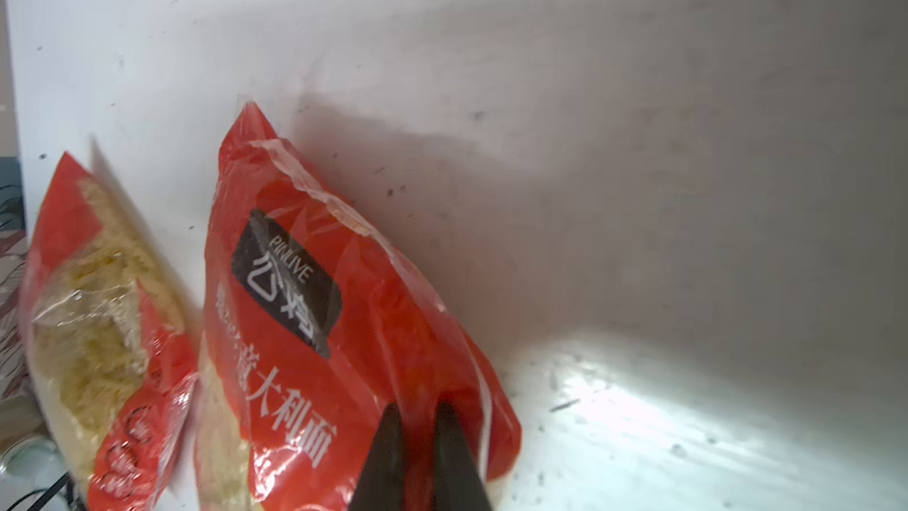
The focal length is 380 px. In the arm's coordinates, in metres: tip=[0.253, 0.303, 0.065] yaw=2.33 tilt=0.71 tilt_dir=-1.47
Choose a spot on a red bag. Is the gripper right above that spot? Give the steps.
Red bag: pixel (109, 353)
Spot straight below the gripper: (497, 343)
Gap right in the image ≈ -0.264 m
Gap up in the image ≈ -0.056 m
Image right, in the arm's axes = (cos(yaw), sin(yaw)) = (cos(2.33), sin(2.33)) = (-0.688, 0.725)
Image up, in the arm's axes = (-sin(yaw), cos(yaw)) = (-0.725, -0.688)
Move = gap right × image right + gap up × image up = -0.264 × (-0.688, 0.725) + (-0.056) × (-0.725, -0.688) = (0.222, -0.153) m
Goal = tip + move = (0.253, 0.303) + (0.222, -0.153) = (0.475, 0.150) m
Length of the move = √(0.222² + (-0.153)²) = 0.270 m
Lined up (within 0.02 m)? 0.270 ≥ 0.02, so no
